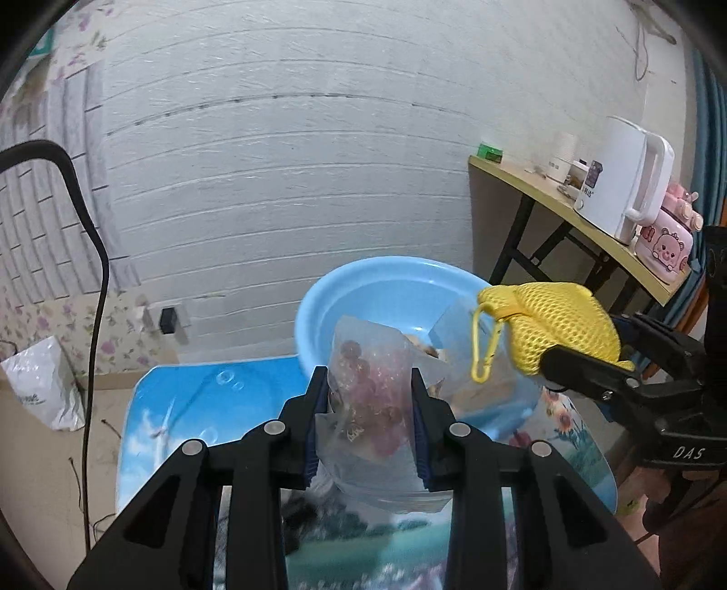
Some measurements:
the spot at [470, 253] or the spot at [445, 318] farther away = the spot at [470, 253]
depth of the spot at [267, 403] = 11.1 in
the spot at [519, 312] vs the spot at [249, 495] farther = the spot at [519, 312]
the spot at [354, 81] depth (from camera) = 17.2 in
